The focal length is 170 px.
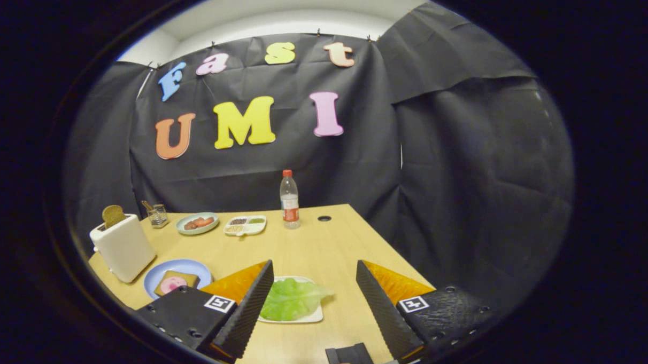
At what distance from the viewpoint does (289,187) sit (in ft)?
1.92

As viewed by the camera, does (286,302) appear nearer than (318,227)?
Yes

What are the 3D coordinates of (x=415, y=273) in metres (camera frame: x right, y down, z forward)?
(0.200, 0.225, 0.282)

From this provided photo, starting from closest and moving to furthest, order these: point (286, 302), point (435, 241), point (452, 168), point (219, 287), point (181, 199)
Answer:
point (219, 287) < point (286, 302) < point (452, 168) < point (435, 241) < point (181, 199)

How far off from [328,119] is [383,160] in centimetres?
41.7

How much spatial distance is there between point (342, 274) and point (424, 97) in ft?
2.94

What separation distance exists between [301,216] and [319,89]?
0.82 m

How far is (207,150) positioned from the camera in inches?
31.77

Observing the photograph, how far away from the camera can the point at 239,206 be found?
0.89 meters

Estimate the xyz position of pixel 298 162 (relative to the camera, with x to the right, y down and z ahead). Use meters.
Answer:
(-0.141, -0.119, 0.931)

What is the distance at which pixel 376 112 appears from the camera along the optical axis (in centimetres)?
91.9

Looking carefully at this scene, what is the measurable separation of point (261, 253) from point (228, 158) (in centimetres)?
66.9

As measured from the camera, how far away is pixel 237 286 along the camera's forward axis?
0.276 ft

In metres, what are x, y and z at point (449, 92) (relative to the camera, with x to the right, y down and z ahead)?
(0.526, -0.431, 0.466)

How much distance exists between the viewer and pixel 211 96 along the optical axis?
752 mm

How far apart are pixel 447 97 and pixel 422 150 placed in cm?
35.2

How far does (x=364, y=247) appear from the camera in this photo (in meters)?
0.43

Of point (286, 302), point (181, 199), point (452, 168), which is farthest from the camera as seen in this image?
point (181, 199)

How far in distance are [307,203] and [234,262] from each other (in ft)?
2.10

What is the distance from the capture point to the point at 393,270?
0.31 metres

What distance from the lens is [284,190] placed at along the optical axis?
22.96 inches

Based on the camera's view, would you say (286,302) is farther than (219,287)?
Yes

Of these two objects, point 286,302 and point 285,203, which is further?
point 285,203
